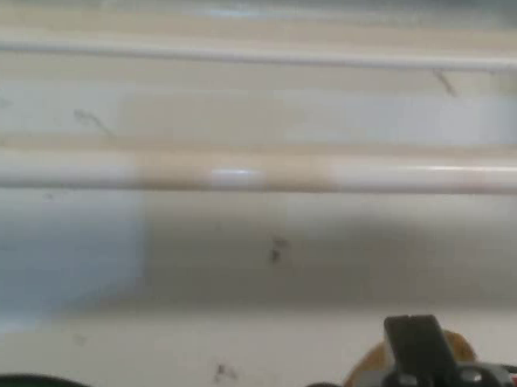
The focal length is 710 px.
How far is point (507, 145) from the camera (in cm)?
43.3
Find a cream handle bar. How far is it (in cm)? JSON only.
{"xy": [60, 160], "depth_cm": 24.8}
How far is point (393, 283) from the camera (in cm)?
37.8
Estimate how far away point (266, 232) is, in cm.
38.3
